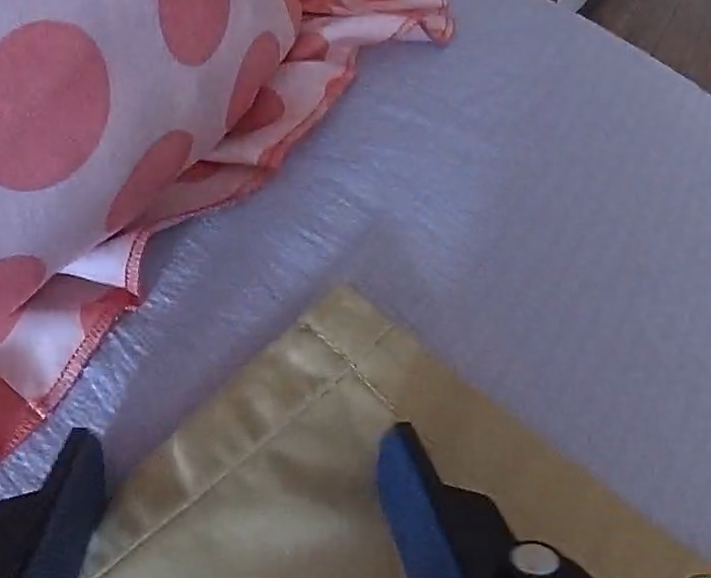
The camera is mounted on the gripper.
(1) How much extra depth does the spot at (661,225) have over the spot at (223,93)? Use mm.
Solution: Around 55 millimetres.
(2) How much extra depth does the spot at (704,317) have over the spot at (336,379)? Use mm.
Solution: Around 31 millimetres.
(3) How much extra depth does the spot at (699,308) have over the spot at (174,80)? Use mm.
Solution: Around 58 millimetres.
